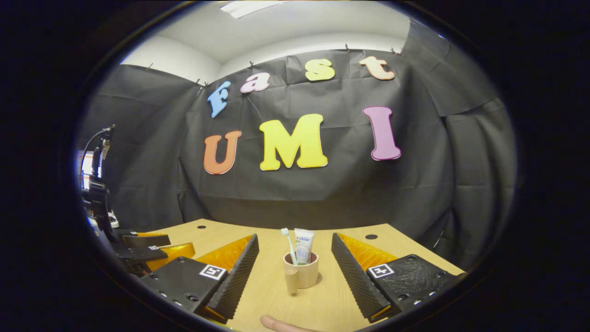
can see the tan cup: yes
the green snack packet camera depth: not visible
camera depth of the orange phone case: no orange phone case in view
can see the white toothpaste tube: yes
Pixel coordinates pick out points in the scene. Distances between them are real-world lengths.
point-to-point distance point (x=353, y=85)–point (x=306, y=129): 44.5 centimetres
